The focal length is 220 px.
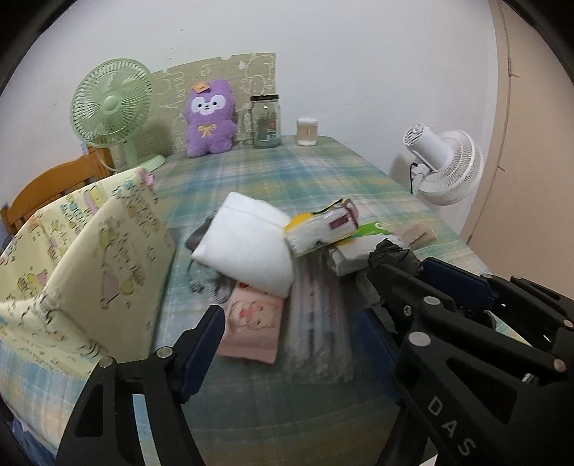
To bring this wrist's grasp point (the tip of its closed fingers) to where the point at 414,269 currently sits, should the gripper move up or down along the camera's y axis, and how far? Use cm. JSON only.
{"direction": "up", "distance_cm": 2.4}

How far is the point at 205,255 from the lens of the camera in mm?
131

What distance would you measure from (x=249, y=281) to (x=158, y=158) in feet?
1.807

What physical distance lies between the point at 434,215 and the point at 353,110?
0.510 m

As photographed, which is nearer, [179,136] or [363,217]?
[363,217]

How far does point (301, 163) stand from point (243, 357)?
0.374 metres

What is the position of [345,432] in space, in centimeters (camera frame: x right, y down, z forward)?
(3.2, 10.4, 9.1)

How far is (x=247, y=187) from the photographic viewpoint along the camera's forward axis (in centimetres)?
32.9

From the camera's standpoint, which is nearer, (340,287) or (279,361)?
(279,361)

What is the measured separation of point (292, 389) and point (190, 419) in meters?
0.068

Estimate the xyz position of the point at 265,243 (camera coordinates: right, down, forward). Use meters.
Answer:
(-0.017, -0.005, 0.154)

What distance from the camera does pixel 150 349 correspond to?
0.130m

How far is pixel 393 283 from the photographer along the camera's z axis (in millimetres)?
105

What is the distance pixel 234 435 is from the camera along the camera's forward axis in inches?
3.56

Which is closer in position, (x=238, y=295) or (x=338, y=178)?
(x=238, y=295)

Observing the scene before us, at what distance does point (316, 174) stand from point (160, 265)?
0.290 m

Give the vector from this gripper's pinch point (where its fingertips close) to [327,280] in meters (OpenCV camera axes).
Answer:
(0.028, -0.013, 0.026)

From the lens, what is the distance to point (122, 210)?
0.378ft

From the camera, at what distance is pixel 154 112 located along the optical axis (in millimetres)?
468

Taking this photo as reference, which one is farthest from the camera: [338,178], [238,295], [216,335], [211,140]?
[211,140]

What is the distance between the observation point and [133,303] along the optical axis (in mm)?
116

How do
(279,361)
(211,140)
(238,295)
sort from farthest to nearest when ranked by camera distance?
(211,140) > (238,295) > (279,361)

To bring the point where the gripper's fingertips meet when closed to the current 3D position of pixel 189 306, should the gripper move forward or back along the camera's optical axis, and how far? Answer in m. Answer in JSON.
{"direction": "forward", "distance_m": 0.032}

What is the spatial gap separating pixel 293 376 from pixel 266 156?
448 millimetres

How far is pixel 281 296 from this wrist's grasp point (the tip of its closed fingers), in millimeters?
22

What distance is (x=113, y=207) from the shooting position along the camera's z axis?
10.6 cm

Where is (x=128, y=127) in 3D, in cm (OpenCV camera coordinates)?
(-36.5, -28.0, 34.1)
